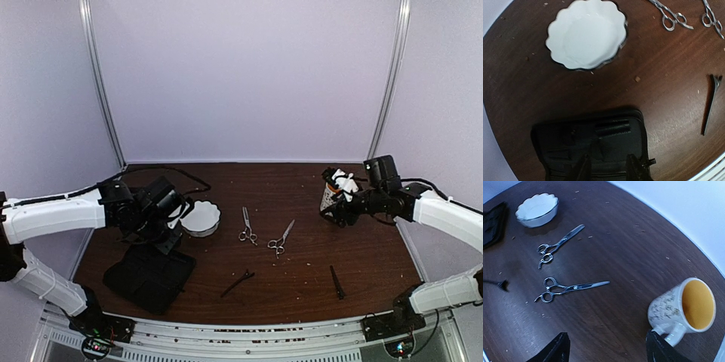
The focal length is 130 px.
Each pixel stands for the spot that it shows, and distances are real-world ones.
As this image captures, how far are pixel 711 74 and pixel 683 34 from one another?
93 mm

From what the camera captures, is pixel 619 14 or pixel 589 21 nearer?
pixel 619 14

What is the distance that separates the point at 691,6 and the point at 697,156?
1.025 feet

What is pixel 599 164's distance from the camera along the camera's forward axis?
213 millimetres

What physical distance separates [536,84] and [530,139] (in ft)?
0.417

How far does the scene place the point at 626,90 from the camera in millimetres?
211

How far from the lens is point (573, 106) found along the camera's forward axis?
22.6 centimetres

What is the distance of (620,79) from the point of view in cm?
21.3

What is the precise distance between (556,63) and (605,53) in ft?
0.345

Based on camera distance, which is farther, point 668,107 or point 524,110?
point 524,110

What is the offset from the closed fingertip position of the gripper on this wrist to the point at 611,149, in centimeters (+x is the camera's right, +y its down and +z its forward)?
(0.7, 4.1, 11.1)

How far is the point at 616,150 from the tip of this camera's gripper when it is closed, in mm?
118

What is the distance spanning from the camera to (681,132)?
0.193 metres

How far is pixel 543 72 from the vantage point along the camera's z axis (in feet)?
0.785

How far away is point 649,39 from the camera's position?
20.5cm

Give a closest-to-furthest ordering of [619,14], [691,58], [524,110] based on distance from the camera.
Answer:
[619,14]
[691,58]
[524,110]

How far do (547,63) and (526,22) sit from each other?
15.7 centimetres

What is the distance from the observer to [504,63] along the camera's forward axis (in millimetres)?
265

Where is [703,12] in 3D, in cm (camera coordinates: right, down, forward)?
(21.3, -18.1, 18.4)

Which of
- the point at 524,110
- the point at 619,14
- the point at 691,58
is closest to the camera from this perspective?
the point at 619,14

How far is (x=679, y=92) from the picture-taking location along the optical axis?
19.6 centimetres

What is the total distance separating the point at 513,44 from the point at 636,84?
33.0cm

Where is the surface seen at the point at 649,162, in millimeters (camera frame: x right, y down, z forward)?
(77, 125, 200)

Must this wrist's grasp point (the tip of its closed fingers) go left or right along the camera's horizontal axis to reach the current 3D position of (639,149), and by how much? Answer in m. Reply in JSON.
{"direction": "right", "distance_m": 0.054}

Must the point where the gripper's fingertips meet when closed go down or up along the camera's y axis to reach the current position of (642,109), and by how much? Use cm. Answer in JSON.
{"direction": "up", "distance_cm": 2.8}

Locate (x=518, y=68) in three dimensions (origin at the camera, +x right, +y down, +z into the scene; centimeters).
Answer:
(-21.7, -6.2, 25.4)

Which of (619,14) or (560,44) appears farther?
(560,44)
